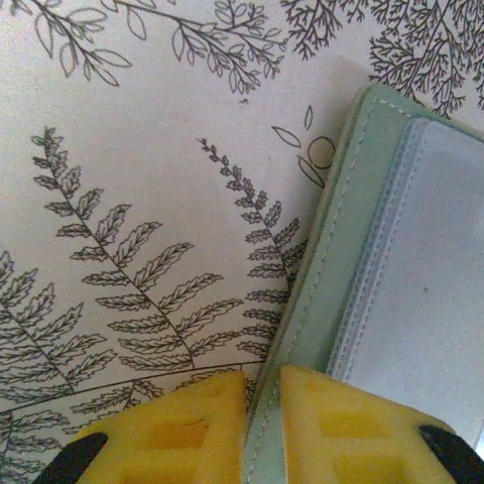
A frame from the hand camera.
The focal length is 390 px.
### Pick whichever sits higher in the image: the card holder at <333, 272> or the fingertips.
the card holder at <333, 272>

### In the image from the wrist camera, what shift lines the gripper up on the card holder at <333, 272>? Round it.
right 1 inch, up 1 inch

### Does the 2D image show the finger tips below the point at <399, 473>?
no

